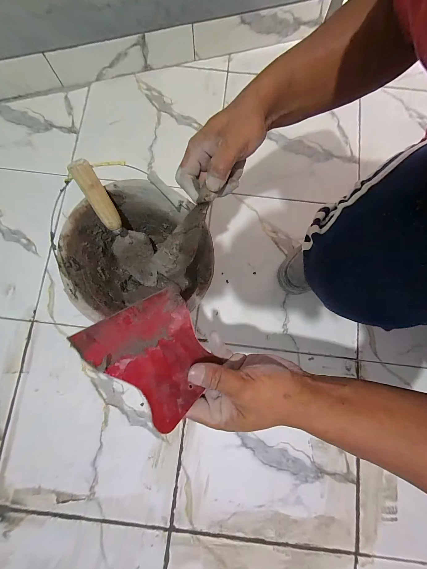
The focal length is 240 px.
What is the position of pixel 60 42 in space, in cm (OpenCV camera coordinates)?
(-40.3, -63.8, 63.1)

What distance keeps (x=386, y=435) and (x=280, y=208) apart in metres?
0.560

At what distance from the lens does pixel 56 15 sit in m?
0.582

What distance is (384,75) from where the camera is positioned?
0.296 m

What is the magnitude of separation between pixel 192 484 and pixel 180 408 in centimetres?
46.6

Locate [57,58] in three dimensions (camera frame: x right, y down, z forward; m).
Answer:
(-0.433, -0.626, 0.665)

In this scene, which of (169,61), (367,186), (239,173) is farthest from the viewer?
(169,61)

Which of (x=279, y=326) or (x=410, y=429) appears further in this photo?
(x=279, y=326)

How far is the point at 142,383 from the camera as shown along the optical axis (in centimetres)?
20.4

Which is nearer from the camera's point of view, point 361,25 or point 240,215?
point 361,25

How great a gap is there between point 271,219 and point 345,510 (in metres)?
0.697

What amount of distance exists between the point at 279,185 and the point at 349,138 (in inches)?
9.77

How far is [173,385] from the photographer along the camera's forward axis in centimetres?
22.4

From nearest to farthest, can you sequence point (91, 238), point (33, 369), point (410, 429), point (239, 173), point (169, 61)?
point (410, 429)
point (239, 173)
point (91, 238)
point (33, 369)
point (169, 61)

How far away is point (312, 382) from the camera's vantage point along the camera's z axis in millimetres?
239

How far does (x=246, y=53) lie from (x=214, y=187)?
75.7 centimetres

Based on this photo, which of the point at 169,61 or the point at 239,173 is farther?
the point at 169,61

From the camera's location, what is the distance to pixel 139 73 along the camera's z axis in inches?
28.94

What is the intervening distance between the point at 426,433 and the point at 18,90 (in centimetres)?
114.6

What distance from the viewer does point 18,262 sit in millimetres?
622

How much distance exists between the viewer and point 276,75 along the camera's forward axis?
0.265m

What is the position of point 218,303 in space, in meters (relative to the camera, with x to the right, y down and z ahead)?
(0.014, 0.047, 0.605)

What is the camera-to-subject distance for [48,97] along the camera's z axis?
729 millimetres
